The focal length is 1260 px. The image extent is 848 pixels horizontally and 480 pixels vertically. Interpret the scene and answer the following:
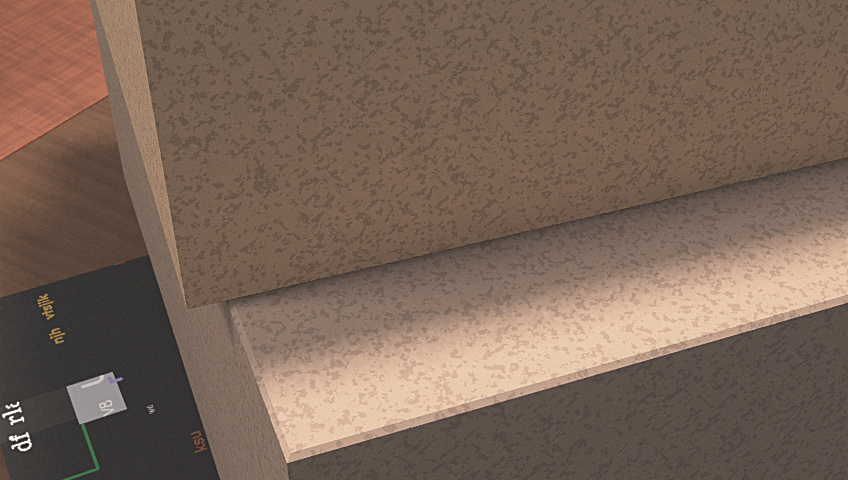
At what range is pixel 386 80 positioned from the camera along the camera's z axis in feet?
0.55

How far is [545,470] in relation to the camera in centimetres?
18.2

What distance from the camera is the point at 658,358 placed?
175 mm

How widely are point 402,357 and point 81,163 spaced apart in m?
0.24

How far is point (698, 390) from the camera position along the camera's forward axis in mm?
184

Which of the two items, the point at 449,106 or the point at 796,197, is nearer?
the point at 449,106

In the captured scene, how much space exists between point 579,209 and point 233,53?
2.50 inches

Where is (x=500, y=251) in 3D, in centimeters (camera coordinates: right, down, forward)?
(1.2, 0.2, 19.1)

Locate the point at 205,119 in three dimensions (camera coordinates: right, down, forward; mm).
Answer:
(-28, -15, 161)

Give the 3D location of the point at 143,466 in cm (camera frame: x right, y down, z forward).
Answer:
(-6.3, 5.1, 28.3)

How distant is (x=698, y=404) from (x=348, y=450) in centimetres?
5.5

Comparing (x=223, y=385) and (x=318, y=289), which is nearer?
(x=318, y=289)

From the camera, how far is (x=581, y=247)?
0.629 feet

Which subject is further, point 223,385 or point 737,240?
point 223,385

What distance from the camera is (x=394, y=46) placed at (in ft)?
0.54

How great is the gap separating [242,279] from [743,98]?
0.262 ft

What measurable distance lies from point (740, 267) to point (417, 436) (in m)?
0.06

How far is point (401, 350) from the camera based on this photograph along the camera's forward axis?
0.574 ft

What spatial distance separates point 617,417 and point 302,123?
0.06 m

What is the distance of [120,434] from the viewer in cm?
29.0

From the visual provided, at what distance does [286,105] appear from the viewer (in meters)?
0.16
